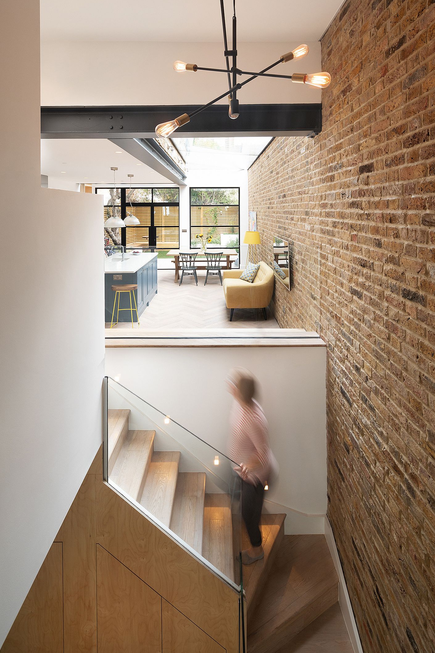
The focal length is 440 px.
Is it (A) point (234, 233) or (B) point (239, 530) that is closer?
(B) point (239, 530)

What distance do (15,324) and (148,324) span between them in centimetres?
433

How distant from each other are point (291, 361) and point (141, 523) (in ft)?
5.68

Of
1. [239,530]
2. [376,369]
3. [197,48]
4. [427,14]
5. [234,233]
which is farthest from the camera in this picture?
[234,233]

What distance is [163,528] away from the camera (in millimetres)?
3034

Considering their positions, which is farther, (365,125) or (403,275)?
(365,125)

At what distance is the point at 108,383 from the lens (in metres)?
2.96

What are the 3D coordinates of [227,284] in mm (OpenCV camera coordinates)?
(159, -647, 6820)

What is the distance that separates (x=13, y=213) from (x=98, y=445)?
174 cm

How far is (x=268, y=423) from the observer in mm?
3854

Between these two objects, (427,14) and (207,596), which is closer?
(427,14)

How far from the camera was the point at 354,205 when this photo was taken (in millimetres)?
2691

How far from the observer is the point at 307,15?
122 inches

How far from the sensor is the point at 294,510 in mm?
3872

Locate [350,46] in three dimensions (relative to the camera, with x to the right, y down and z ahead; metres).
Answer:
(0.82, -1.72, 2.74)

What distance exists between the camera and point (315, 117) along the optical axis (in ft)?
11.6

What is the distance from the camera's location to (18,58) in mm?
1594

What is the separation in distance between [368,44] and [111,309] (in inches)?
161

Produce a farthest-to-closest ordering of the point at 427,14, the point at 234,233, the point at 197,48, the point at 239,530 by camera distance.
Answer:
the point at 234,233 > the point at 197,48 > the point at 239,530 > the point at 427,14

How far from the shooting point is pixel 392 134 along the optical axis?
2083 mm

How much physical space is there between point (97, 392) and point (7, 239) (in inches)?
57.0

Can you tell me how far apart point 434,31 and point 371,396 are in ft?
5.58

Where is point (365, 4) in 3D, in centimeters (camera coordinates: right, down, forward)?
(81, -177, 245)
